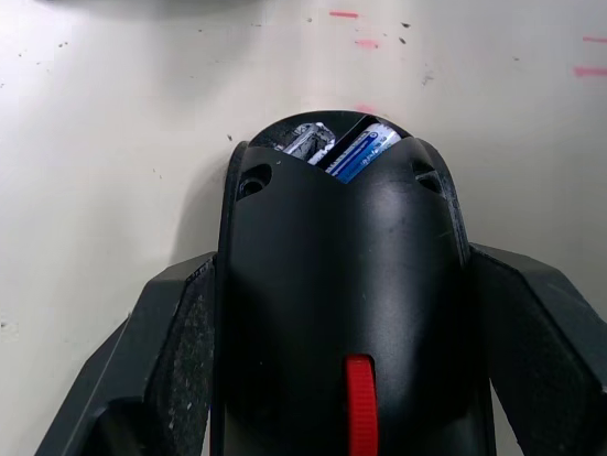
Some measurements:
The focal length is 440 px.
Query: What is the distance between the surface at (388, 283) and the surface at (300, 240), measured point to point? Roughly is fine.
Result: Approx. 20 millimetres.
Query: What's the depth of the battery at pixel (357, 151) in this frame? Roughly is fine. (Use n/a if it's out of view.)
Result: Approx. 103 millimetres.
